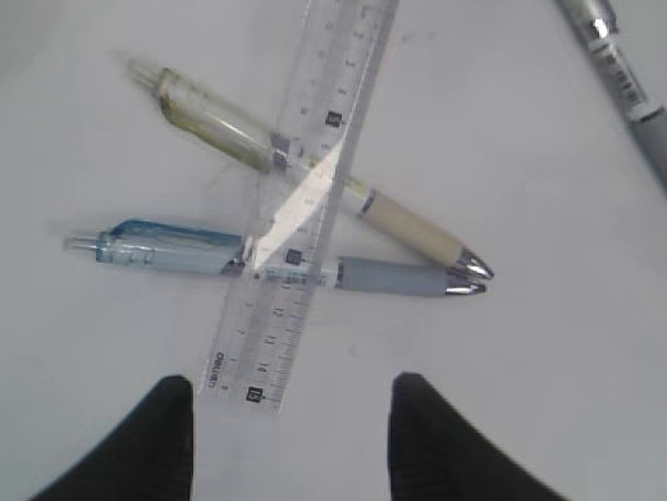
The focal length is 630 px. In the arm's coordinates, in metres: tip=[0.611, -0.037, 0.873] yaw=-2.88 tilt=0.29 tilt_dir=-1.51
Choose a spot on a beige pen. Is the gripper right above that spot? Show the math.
Beige pen: pixel (199, 112)
Spot straight below the gripper: (271, 317)
Offset right in the image ≈ -0.025 m
Offset up in the image ≈ 0.072 m
Image right, in the arm's axes = (cos(yaw), sin(yaw)) = (cos(-2.88), sin(-2.88)) = (-0.966, -0.259)
Image up, in the arm's axes = (-sin(yaw), cos(yaw)) = (0.259, -0.966)
Move = offset right × image right + offset up × image up = -0.025 × (-0.966, -0.259) + 0.072 × (0.259, -0.966) = (0.043, -0.063) m
Target = tip + move = (0.611, -0.037) + (0.043, -0.063) = (0.654, -0.100) m
Distance to move = √(0.043² + (-0.063)²) = 0.076 m
Lined up (within 0.02 m)? 0.076 ≥ 0.02, so no
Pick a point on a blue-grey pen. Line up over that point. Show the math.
Blue-grey pen: pixel (585, 13)
Spot straight below the gripper: (271, 317)
Offset right in the image ≈ 0.112 m
Offset up in the image ≈ 0.110 m
Image right, in the arm's axes = (cos(yaw), sin(yaw)) = (cos(-2.88), sin(-2.88)) = (-0.966, -0.259)
Image up, in the arm's axes = (-sin(yaw), cos(yaw)) = (0.259, -0.966)
Move = offset right × image right + offset up × image up = 0.112 × (-0.966, -0.259) + 0.110 × (0.259, -0.966) = (-0.080, -0.135) m
Target = tip + move = (0.611, -0.037) + (-0.080, -0.135) = (0.531, -0.172) m
Distance to move = √((-0.080)² + (-0.135)²) = 0.157 m
Lined up before the move (within 0.02 m)? 0.157 ≥ 0.02, so no
